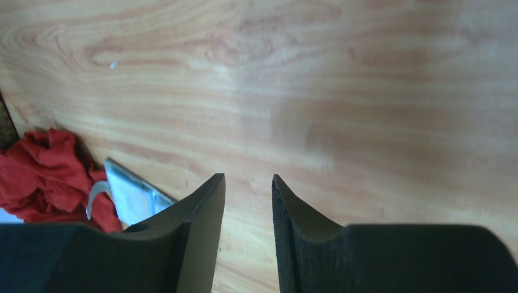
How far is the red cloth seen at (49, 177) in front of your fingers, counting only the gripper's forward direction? 95 mm
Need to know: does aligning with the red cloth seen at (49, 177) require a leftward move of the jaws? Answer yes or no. yes
